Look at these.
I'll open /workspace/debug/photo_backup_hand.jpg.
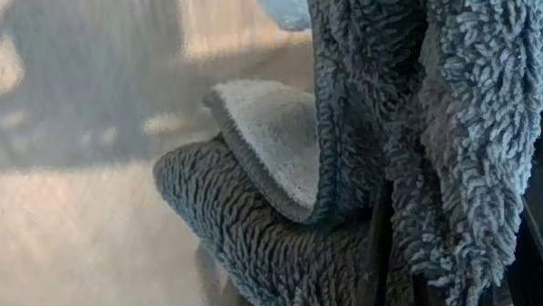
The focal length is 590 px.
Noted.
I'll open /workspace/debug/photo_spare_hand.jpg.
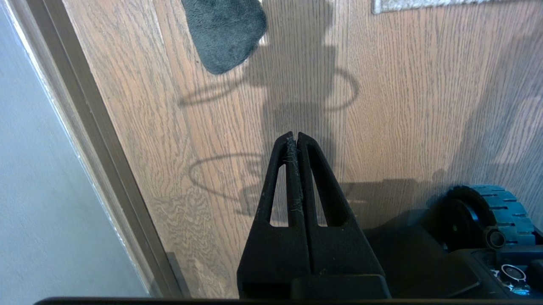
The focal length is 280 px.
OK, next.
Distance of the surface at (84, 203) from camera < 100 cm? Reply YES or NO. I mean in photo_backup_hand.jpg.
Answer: YES
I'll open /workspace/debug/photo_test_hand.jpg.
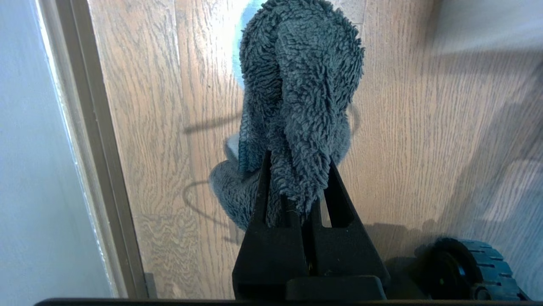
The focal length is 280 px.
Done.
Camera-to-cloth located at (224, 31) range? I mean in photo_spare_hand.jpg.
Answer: ~34.0 cm
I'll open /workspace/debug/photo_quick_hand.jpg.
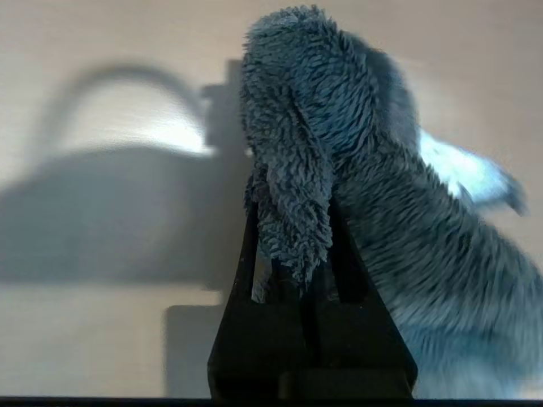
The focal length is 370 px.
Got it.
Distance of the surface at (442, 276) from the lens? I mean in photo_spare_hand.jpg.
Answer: ~33.3 cm
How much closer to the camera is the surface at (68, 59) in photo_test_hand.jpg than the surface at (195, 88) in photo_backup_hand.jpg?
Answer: 12.0 cm
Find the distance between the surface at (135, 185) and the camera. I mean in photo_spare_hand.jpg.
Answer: ~49.1 cm
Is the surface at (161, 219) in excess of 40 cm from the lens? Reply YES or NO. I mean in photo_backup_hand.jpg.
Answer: YES
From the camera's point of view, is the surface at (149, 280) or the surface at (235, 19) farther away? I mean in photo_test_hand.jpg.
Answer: The surface at (149, 280)
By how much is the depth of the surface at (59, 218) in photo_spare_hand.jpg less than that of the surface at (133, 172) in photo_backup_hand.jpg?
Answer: 15.3 cm
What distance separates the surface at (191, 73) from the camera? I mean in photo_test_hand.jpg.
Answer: ~39.7 cm
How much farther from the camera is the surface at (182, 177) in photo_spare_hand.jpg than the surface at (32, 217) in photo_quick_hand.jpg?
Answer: 34.1 cm
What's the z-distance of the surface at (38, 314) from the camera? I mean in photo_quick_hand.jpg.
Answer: ~13.6 cm
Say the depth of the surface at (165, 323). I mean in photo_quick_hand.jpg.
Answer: ~15.0 cm
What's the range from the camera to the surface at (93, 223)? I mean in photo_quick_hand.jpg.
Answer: ~15.2 cm
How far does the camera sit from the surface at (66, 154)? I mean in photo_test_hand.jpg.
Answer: ~35.9 cm
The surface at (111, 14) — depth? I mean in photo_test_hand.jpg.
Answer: ~36.7 cm
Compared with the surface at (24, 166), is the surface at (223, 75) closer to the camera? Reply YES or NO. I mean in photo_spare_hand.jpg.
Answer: NO
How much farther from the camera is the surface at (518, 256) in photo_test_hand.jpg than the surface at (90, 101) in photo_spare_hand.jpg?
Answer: 12.2 cm
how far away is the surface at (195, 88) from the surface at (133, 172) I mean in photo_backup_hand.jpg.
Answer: ~9.2 cm
